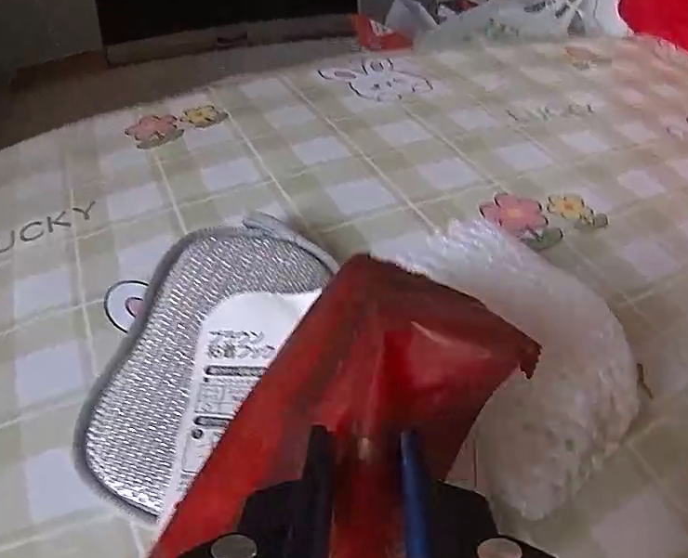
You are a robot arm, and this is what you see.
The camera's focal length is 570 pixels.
(1) Estimate the distance that separates the spot at (562, 14) and the red wrapper located at (367, 383). No need to be exact.
Solution: 51 inches
(2) Hey, which is nearer the camera, the red wrapper located at (367, 383) or the spot at (14, 447)?
Solution: the red wrapper located at (367, 383)
(3) which one closer to camera, the spot at (585, 492) or the spot at (405, 65)?
Solution: the spot at (585, 492)
(4) From where this photo was taken, how far away is the spot at (176, 443)? No need to be exact.
Solution: 8 inches
(5) depth from camera for the spot at (563, 56)
No need to be exact.
Solution: 22 inches
